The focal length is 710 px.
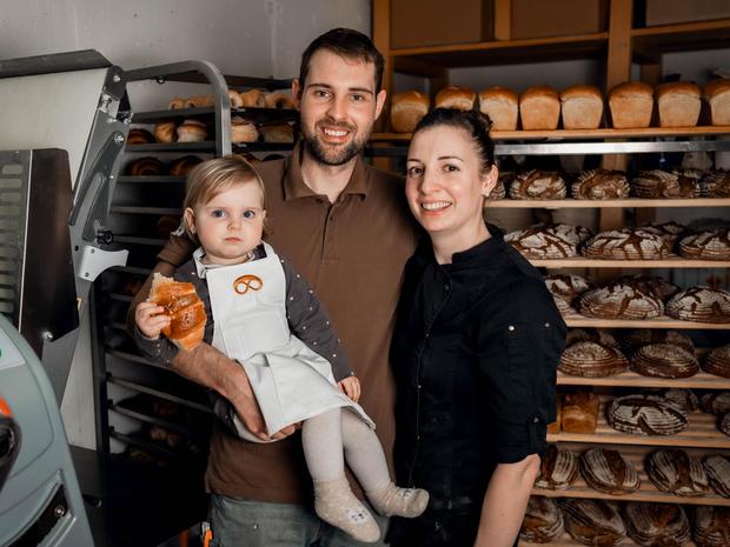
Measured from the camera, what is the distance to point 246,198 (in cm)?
161

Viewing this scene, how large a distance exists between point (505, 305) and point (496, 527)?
18.4 inches

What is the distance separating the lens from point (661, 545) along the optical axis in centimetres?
292

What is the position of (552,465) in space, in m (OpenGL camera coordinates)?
(0.79, -0.80, -3.00)

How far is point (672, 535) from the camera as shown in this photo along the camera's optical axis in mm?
2917

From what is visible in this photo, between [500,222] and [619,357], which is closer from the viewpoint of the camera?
[619,357]

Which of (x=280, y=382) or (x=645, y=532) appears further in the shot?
(x=645, y=532)

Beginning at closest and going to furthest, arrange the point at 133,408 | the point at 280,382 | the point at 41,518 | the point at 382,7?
the point at 41,518, the point at 280,382, the point at 133,408, the point at 382,7

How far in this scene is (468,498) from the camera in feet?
5.27

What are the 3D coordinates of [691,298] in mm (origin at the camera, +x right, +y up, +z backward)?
(1320, -100, -2901)

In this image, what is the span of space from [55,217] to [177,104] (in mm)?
1470

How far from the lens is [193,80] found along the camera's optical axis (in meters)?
2.92

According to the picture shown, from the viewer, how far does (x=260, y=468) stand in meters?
1.71

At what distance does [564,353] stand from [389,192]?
1.46 m

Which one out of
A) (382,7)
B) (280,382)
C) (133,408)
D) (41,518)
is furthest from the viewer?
(382,7)

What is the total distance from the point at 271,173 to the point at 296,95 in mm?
236

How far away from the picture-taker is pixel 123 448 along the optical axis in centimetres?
294

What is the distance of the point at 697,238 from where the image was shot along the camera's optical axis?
2930 millimetres

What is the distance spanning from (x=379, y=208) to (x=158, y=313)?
659mm

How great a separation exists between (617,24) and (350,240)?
2.16 metres

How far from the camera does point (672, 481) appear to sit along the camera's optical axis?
9.44 feet

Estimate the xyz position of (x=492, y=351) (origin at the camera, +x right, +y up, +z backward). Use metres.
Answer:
(0.27, -0.16, -1.49)
